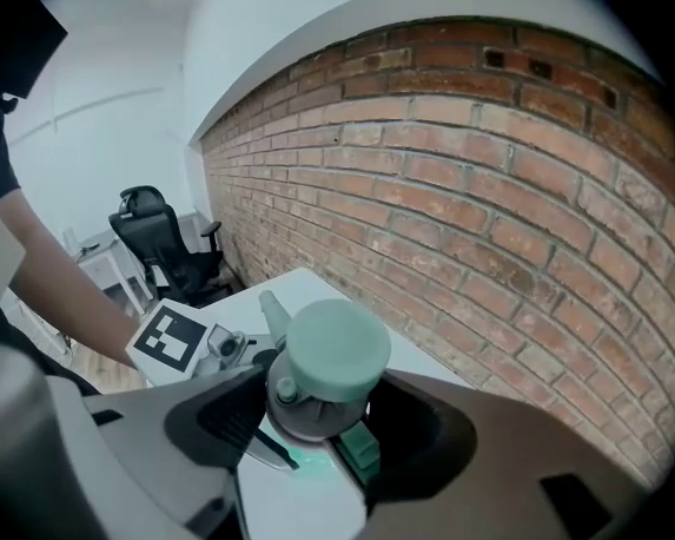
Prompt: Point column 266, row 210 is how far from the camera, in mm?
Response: 778 mm

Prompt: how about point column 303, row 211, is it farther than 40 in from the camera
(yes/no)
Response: No

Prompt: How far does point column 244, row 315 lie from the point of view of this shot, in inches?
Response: 18.1 in

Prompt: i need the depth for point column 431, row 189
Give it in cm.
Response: 31.3 cm

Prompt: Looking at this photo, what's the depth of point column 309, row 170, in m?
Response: 0.514 m

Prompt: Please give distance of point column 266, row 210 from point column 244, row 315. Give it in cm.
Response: 52.6 cm

